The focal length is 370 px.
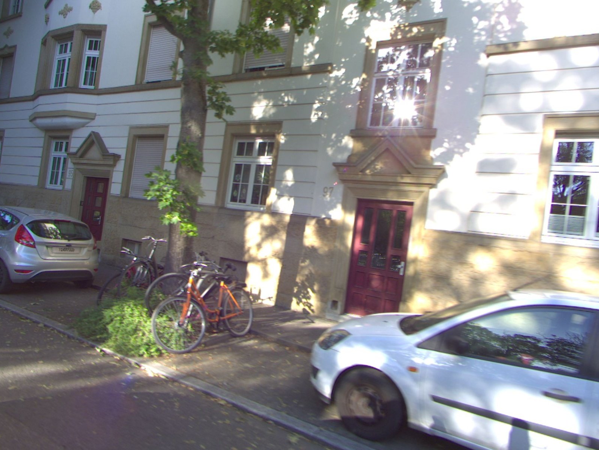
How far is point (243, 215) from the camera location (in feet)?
27.6

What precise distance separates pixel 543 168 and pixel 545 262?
1.43 m

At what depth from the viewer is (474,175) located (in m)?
6.57

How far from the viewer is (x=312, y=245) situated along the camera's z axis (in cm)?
758

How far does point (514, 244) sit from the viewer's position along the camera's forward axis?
6099 millimetres

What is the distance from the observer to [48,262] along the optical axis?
6187 mm

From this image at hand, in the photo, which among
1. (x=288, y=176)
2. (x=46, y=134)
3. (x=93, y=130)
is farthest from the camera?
(x=46, y=134)

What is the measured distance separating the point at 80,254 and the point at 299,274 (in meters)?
4.25

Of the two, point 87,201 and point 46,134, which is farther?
point 46,134

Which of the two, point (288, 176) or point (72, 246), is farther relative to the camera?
point (288, 176)

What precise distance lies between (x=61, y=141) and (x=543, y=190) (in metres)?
13.6

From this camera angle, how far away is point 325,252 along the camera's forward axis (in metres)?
7.46

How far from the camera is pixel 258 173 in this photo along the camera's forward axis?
914 cm

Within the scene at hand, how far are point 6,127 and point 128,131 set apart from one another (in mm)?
7004

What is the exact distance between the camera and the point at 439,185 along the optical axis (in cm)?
676

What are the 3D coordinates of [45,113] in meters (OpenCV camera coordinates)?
(-8.31, -3.51, 11.76)

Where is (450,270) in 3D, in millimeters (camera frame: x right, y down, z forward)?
(2592, 754, 6490)

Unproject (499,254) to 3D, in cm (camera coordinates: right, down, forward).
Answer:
(324, 45, 615)

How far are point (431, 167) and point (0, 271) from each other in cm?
761

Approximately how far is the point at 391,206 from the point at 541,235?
2.46 metres

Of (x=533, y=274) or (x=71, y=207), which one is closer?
(x=533, y=274)

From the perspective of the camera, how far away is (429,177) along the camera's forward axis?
21.8 ft

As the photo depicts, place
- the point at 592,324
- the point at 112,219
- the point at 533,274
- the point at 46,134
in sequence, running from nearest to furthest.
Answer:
the point at 592,324, the point at 533,274, the point at 112,219, the point at 46,134
